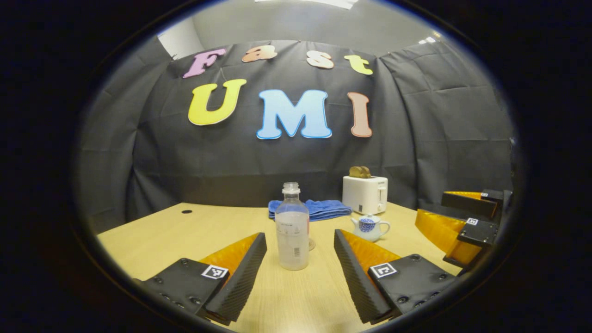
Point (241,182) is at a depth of 690 millimeters.
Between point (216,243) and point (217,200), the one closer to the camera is point (216,243).
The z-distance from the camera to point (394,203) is 673 millimeters.
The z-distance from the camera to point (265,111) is 691 millimeters.
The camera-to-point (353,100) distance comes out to 718 millimeters.
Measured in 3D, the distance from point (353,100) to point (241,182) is 798 millimeters.
